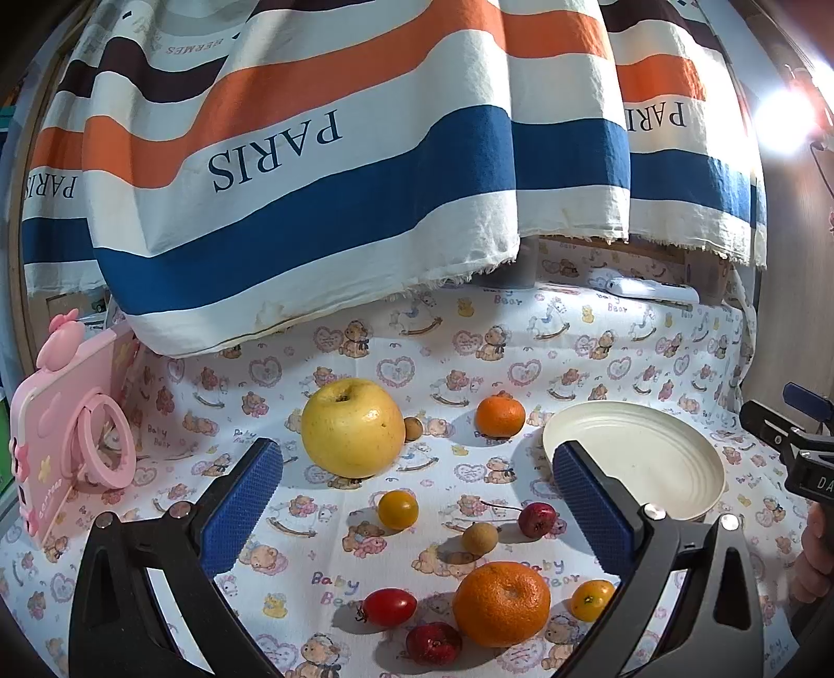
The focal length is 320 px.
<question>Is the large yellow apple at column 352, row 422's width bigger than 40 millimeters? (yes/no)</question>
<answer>yes</answer>
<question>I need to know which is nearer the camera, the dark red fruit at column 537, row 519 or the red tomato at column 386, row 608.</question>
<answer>the red tomato</answer>
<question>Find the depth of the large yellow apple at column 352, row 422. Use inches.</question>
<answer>~8.9 inches</answer>
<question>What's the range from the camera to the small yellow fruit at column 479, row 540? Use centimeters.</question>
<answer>~17.0 centimeters</answer>
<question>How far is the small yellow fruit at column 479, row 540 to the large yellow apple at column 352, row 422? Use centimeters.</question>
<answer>~12.1 centimeters</answer>
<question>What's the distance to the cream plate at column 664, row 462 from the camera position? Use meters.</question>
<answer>~0.230 meters</answer>
